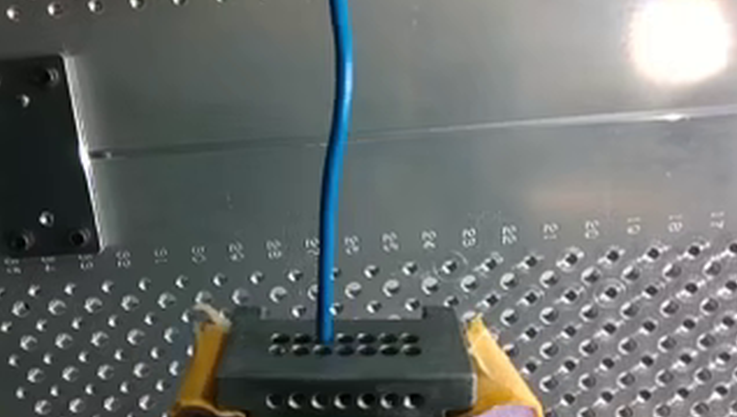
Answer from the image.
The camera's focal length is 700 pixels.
How far is the surface at [293, 200] from me, looking through this camera, in inches?
13.8 inches

What's the depth of the surface at [249, 198] in this frame, in inches?
13.8 inches

Need depth of the surface at [464, 246] from the camera. Give it in inches.
14.1 inches

